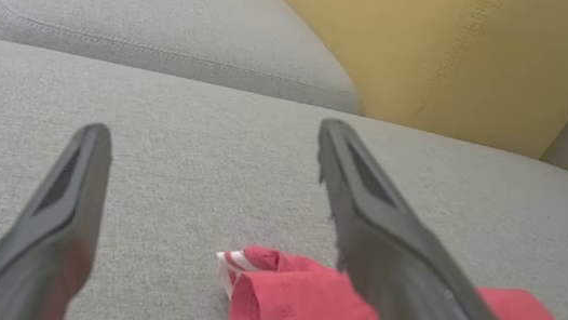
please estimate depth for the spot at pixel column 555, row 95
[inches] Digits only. 34.0
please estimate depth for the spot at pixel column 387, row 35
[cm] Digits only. 86.2
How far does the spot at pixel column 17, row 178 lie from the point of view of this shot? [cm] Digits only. 29.0
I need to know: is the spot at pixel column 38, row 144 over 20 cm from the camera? Yes.
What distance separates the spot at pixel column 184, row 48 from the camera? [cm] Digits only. 67.2
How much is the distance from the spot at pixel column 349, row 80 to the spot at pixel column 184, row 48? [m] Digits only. 0.291
